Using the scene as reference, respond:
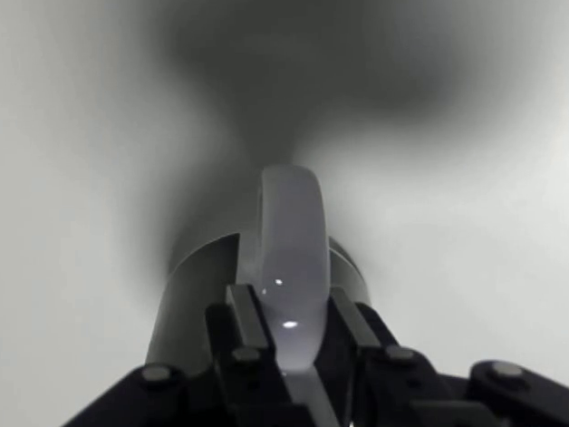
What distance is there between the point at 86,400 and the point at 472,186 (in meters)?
0.229

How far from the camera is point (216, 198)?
259mm

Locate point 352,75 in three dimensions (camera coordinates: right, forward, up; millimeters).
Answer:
(22, 227, 47)

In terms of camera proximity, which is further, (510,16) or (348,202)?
(348,202)

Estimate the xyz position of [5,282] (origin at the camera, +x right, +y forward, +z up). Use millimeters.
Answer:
(-148, 309, -36)

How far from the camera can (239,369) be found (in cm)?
11.7

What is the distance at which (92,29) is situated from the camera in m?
0.242

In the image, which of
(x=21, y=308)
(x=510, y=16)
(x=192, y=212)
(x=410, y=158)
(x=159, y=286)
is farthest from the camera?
(x=21, y=308)

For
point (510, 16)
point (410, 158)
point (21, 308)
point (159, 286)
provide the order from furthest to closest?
point (21, 308) > point (159, 286) > point (410, 158) > point (510, 16)

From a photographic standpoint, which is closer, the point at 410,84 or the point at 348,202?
the point at 410,84

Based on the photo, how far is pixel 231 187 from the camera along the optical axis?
0.255 meters

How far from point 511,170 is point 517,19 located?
49mm

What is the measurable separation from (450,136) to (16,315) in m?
0.234

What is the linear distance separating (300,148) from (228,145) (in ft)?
0.093

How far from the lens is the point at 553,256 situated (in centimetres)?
23.6

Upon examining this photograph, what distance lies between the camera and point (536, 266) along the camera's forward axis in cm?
23.9

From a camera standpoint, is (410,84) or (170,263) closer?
(410,84)

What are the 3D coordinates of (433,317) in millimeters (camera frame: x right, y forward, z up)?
(57, 257, -41)

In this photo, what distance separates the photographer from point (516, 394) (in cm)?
12.3

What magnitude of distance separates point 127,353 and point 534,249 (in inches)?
7.43

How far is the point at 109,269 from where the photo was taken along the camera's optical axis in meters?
0.288

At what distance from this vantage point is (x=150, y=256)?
0.279 m

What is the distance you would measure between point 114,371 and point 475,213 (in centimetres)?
19.2
